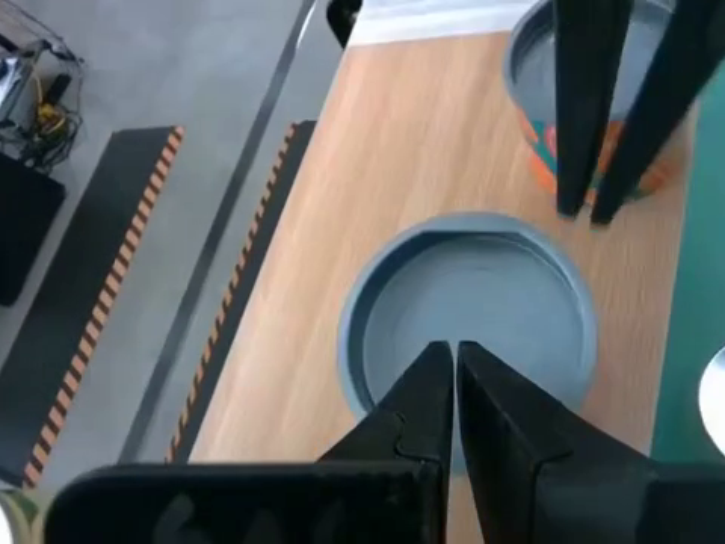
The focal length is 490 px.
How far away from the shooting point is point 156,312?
1737 mm

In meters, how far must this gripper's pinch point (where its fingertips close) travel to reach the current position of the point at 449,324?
0.018

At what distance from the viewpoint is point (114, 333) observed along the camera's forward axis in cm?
180.0

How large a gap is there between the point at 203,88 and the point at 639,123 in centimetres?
223.9

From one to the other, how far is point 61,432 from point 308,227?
6.123 feet

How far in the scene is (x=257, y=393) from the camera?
0.797ft

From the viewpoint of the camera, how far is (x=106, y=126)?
2.326 meters

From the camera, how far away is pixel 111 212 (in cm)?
206.2

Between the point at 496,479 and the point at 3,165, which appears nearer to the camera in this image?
the point at 496,479

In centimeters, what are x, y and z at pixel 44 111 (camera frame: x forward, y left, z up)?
(257.6, 156.8, 79.9)

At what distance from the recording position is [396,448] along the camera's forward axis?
0.200 feet

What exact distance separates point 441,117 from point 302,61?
1767 millimetres

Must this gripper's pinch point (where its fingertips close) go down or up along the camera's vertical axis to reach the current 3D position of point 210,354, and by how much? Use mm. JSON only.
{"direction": "down", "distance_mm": 234}

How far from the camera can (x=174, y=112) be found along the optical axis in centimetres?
212.3

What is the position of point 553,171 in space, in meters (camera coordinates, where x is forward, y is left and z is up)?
(0.184, -0.074, 0.039)

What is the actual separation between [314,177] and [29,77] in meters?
3.144

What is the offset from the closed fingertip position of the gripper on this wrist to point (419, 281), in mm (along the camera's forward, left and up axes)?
(23, 5, 17)

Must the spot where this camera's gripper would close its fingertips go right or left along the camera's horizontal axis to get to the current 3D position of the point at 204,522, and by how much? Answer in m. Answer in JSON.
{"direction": "left", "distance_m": 0.032}

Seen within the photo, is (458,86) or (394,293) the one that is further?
(458,86)

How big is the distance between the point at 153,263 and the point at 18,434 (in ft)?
2.497

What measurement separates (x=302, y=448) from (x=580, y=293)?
15.4 cm

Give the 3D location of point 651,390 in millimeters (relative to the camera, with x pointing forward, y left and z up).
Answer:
(162, -102, -42)

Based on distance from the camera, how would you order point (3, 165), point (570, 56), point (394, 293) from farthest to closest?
point (3, 165) → point (394, 293) → point (570, 56)

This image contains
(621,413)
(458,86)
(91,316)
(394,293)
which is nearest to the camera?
(394,293)

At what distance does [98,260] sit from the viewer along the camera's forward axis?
1981mm

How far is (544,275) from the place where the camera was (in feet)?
0.383

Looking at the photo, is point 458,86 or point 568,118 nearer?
point 568,118
